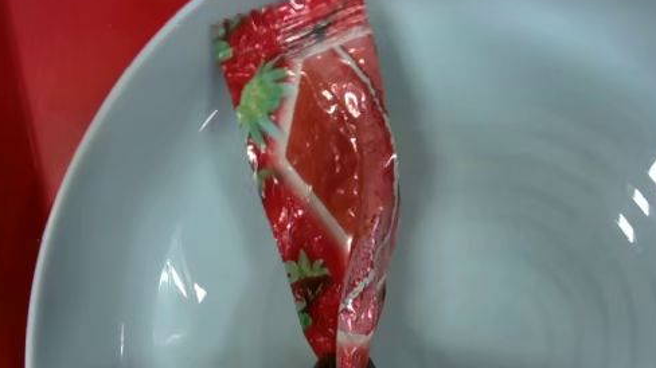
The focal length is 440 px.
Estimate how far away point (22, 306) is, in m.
0.093
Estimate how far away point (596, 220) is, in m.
0.104
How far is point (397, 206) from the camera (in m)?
0.086
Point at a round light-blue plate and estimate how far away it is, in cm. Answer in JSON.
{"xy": [550, 250], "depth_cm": 10.4}
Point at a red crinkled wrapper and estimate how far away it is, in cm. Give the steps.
Pixel: (321, 183)
Edges: (268, 223), (397, 183)
Apparent span = √((397 − 268)² + (223 − 183)²) = 135 px
Real span ≈ 2.7 cm
Depth = focal length × real span ÷ apparent span = 440 × 2.7 ÷ 135 = 8.8 cm
